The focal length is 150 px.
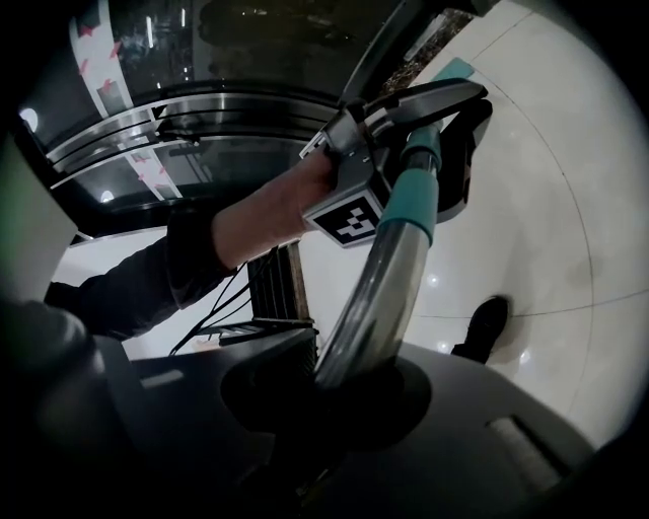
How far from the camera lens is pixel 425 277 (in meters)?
0.556

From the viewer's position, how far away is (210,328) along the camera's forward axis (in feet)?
8.154
